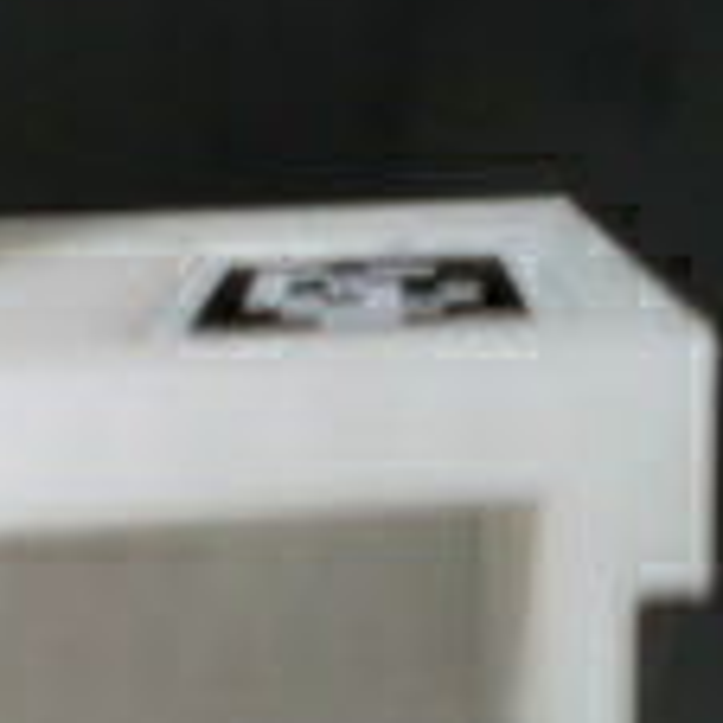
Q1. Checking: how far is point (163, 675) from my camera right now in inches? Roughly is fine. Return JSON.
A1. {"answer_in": 4}

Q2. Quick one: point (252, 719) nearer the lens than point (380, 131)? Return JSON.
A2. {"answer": true}

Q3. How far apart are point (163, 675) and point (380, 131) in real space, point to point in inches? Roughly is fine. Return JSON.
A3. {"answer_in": 2}

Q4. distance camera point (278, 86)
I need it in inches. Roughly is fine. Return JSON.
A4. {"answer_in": 5}

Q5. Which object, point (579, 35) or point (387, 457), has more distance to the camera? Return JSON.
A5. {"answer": "point (579, 35)"}

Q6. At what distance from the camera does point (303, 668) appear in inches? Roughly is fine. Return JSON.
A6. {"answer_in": 4}

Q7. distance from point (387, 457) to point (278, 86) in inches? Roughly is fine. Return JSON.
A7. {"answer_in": 3}

